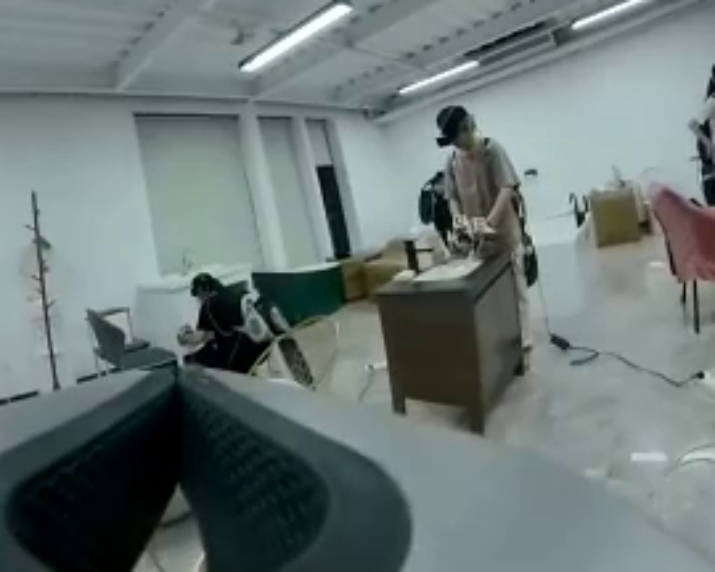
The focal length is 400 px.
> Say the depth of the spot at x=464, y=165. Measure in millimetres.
2559 millimetres
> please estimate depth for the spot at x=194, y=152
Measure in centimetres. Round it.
405 centimetres
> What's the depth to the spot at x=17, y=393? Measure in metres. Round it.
2.47 metres
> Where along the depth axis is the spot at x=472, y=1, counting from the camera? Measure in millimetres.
3714 millimetres
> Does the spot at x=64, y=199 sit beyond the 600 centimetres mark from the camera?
no
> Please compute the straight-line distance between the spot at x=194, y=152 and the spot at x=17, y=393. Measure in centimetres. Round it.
306 centimetres
